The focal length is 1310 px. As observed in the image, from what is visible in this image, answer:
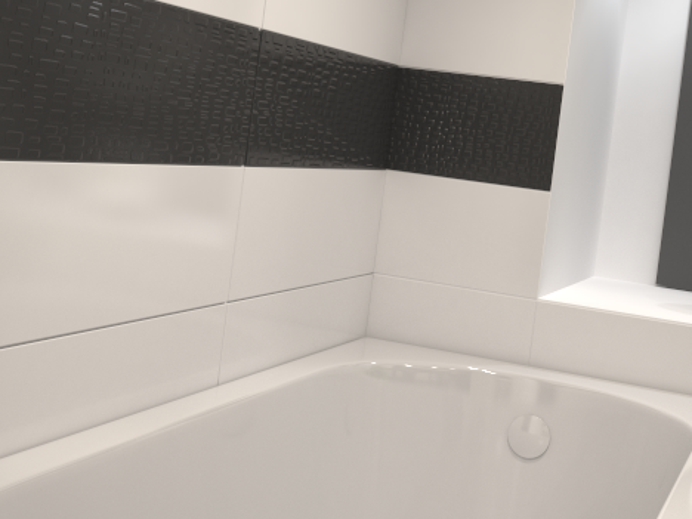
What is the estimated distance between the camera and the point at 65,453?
2091 millimetres

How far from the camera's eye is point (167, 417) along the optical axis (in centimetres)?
239

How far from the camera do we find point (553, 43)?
3330mm

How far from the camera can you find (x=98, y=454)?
213 centimetres

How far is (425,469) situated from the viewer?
3.26 meters

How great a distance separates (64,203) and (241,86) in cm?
63

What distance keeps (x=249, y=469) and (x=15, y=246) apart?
877 mm

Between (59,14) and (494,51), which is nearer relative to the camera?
(59,14)

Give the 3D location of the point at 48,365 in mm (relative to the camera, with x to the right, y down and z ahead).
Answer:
(-469, 165, 2112)

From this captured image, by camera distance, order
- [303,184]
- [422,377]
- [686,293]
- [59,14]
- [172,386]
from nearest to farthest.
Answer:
[59,14], [172,386], [303,184], [422,377], [686,293]

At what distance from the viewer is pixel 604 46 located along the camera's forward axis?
149 inches

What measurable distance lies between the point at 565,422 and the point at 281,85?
43.5 inches

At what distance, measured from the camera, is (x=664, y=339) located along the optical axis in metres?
3.28

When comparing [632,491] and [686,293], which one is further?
[686,293]

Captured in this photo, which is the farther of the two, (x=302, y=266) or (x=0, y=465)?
(x=302, y=266)

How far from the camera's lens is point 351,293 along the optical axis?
11.1 feet

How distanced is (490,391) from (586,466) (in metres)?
0.29

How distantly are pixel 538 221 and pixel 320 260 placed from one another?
0.61 metres

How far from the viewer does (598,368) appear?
334cm

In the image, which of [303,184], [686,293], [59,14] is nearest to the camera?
[59,14]

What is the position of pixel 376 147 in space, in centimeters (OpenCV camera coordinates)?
(8, -29, 341)

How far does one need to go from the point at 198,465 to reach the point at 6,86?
877mm

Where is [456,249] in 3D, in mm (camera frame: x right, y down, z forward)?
(291, -28, 3455)
